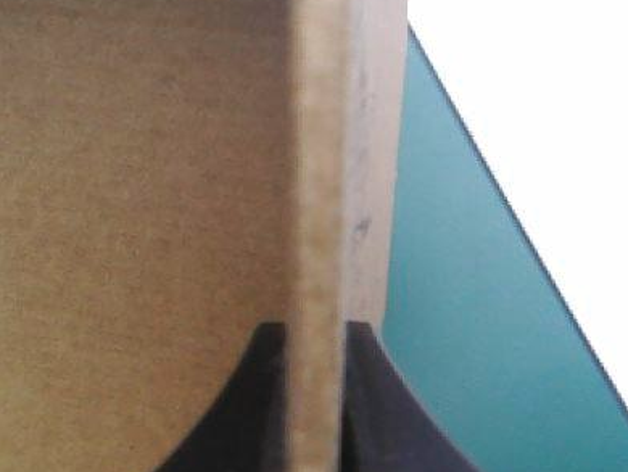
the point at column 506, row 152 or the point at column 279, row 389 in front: the point at column 279, row 389
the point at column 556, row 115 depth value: 28.2 cm
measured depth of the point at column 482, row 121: 28.2 cm
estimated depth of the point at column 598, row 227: 28.5 cm
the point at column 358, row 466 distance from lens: 8.3 cm
